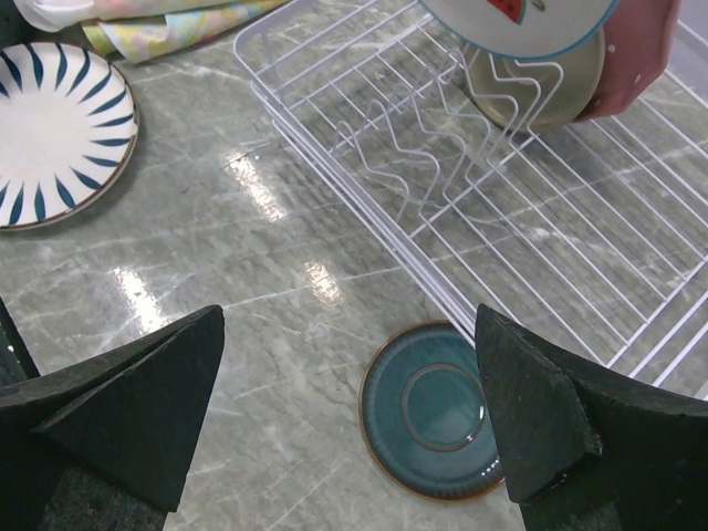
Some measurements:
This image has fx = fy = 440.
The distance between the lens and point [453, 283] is 40 cm.
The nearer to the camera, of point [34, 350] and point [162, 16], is point [34, 350].
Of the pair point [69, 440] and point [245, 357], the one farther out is point [245, 357].
